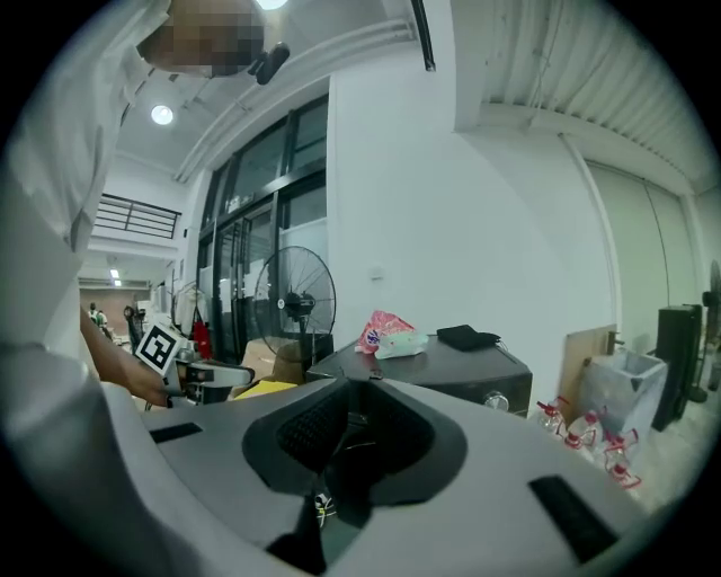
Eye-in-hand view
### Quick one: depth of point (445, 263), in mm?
1040 millimetres

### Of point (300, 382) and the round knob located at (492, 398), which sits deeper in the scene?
point (300, 382)

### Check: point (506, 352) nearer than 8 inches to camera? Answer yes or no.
no

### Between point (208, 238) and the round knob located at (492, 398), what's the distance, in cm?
436.2 centimetres

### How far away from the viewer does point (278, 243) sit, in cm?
195.3 centimetres

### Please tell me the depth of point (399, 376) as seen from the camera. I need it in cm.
39.2 centimetres

